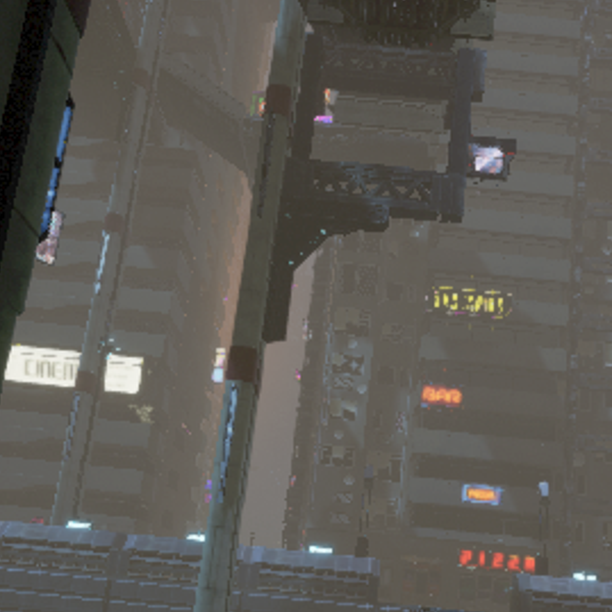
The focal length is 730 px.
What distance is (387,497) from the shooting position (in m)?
44.7

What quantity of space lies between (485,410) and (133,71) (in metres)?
28.3

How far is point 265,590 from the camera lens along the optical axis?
106ft

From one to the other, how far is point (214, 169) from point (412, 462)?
28.4m

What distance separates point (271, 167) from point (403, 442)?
86.0 feet

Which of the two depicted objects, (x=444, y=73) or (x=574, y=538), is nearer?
(x=444, y=73)

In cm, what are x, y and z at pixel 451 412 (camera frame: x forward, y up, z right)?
(4394, -674, 906)

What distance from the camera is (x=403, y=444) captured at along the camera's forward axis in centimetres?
4597

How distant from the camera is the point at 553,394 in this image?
4372cm

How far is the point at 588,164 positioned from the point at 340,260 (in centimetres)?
1934

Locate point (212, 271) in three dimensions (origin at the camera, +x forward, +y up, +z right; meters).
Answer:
(61.44, 2.23, -7.36)

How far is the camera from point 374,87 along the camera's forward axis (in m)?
29.9

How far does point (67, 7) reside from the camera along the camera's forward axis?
8.96m

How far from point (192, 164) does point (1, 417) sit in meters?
21.7

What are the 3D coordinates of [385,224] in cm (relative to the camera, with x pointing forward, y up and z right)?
(2480, 248, 270)

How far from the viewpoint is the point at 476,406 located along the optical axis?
4368 centimetres

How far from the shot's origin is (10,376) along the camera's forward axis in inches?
1883

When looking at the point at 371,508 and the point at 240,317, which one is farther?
the point at 371,508

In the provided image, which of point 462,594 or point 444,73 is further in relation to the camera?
point 462,594

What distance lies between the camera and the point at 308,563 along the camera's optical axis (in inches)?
1264

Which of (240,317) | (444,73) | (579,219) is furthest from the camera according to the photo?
(579,219)

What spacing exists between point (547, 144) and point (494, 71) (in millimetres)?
6552

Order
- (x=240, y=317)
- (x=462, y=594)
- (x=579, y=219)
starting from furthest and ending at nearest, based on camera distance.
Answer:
(x=579, y=219)
(x=462, y=594)
(x=240, y=317)
